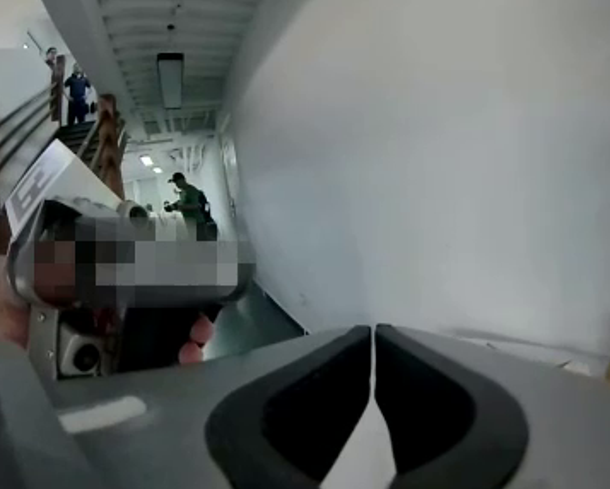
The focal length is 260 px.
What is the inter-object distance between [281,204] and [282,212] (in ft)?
0.20

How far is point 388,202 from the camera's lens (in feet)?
2.69

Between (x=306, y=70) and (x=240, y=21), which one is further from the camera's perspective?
(x=240, y=21)

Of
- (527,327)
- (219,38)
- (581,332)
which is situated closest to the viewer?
(581,332)

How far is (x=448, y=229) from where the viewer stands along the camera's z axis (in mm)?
630

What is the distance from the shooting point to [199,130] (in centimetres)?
401.4

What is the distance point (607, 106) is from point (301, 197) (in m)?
1.37

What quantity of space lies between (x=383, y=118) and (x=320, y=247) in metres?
0.81

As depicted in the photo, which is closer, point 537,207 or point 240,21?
point 537,207

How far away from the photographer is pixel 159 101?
10.405 ft

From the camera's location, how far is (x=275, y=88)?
144.1 centimetres

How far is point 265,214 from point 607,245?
217.8cm

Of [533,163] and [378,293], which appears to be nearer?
[533,163]

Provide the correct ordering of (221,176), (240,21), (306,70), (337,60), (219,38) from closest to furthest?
(337,60) < (306,70) < (240,21) < (219,38) < (221,176)

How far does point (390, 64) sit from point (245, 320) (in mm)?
2812

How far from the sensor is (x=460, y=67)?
43.9cm

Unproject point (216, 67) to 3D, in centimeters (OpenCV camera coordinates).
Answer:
(-110.4, -190.8, 253.2)

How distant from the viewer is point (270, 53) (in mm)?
1411

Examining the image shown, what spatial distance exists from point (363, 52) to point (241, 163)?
2.12m

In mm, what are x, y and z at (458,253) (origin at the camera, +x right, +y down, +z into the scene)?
(409, 38, 620)

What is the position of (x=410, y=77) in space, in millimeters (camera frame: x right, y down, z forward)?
(276, -461, 577)

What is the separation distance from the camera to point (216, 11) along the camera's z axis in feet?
4.94

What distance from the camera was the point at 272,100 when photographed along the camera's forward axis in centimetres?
153.2
